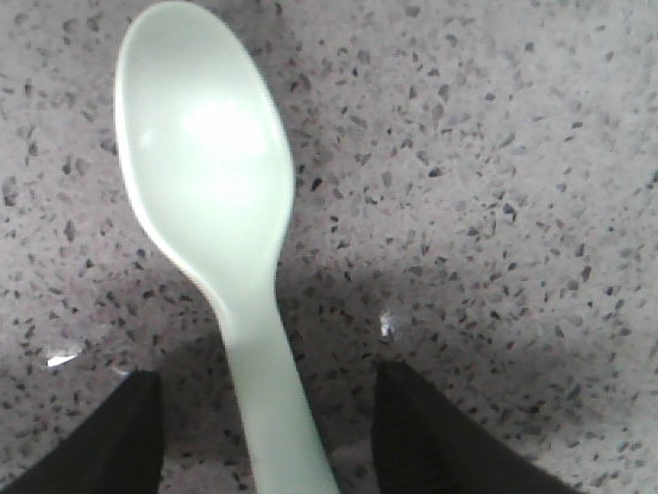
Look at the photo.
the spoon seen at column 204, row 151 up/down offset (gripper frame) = 5.0 cm up.
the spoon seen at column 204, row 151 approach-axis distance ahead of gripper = 1.1 cm.
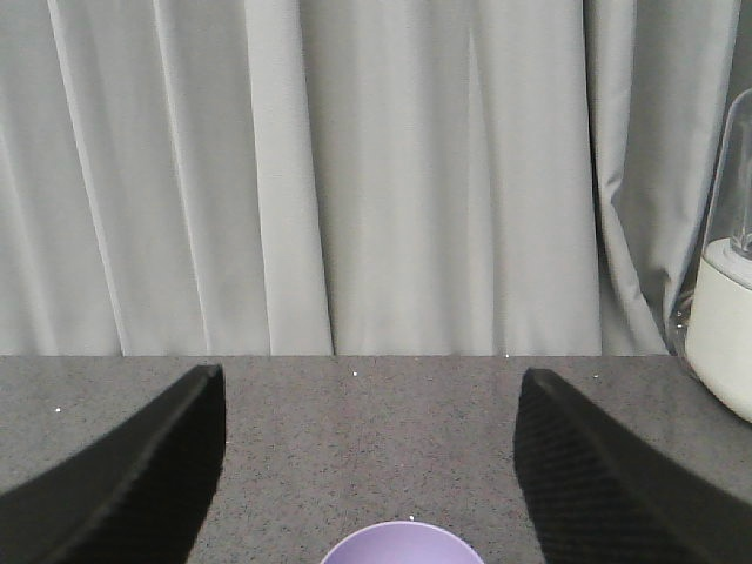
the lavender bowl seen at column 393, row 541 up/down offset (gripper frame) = 31.3 cm down.
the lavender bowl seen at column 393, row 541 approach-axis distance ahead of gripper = 26.2 cm.
